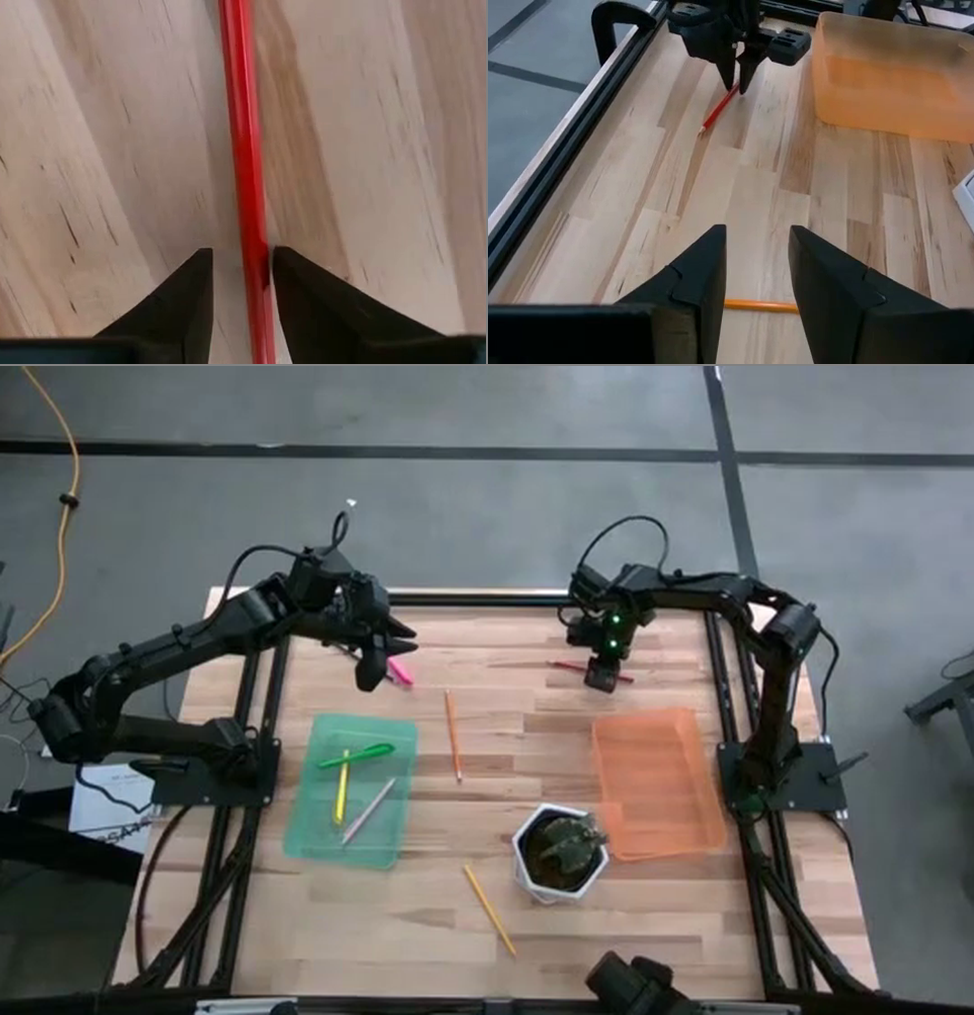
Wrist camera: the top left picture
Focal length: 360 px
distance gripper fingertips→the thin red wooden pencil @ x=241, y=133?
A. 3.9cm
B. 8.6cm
A.
